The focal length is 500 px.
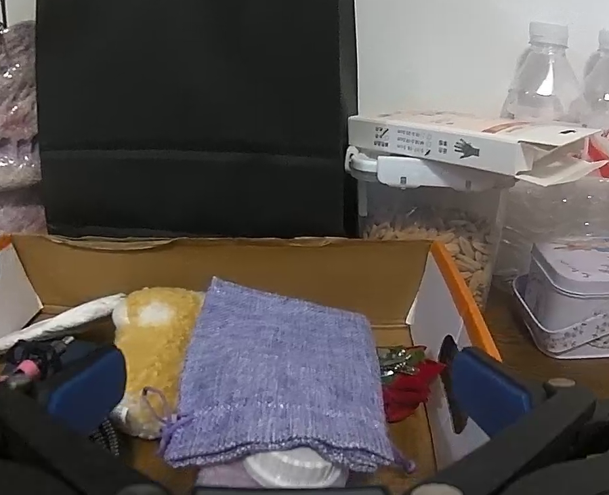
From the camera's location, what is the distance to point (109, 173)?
36.6 cm

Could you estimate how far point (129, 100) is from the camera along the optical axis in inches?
13.54

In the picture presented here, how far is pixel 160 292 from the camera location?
289 mm

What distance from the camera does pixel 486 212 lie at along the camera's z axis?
329 millimetres

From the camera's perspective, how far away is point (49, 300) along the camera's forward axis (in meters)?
0.371

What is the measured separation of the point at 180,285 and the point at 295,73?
16.9 centimetres

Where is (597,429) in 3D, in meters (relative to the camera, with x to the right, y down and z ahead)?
(0.054, 0.034, 0.076)

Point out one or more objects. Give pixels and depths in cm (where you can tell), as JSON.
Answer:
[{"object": "yellow plush toy", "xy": [155, 339], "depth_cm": 25.8}, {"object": "purple knitted pouch", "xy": [284, 380], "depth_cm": 21.5}, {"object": "black paper bag", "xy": [196, 61], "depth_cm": 32.2}, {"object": "open cardboard box", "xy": [223, 271]}]

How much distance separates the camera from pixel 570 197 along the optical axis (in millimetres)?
357

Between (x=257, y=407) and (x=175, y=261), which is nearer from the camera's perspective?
(x=257, y=407)

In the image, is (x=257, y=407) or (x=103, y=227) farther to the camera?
(x=103, y=227)

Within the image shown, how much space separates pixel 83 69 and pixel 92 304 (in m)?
0.184

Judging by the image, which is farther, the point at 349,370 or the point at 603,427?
the point at 349,370

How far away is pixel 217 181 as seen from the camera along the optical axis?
34.8cm

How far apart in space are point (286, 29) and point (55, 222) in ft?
0.824

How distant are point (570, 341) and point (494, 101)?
0.694 feet

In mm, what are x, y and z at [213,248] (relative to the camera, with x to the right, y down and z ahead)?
(-62, 1, 342)

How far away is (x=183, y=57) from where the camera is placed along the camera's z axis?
0.324 meters
